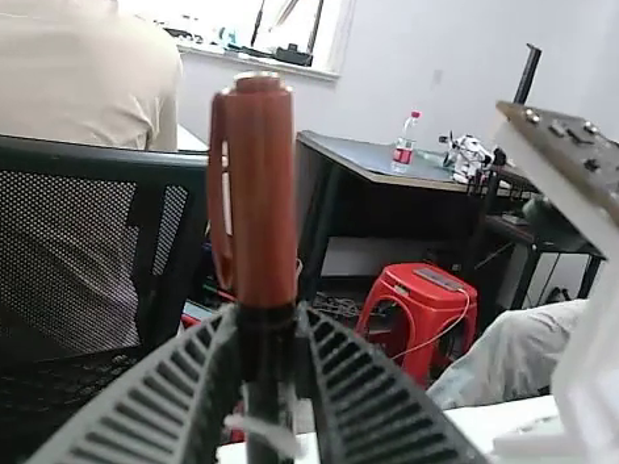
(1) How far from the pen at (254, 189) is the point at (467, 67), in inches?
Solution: 123.1 inches
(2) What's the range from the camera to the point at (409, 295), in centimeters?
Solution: 194.8 centimeters
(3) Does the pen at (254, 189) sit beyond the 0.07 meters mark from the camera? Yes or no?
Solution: Yes
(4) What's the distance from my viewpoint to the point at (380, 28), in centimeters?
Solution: 280.1 centimeters
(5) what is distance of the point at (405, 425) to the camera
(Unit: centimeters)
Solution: 10.0 centimeters
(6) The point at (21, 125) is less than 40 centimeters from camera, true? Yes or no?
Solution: No
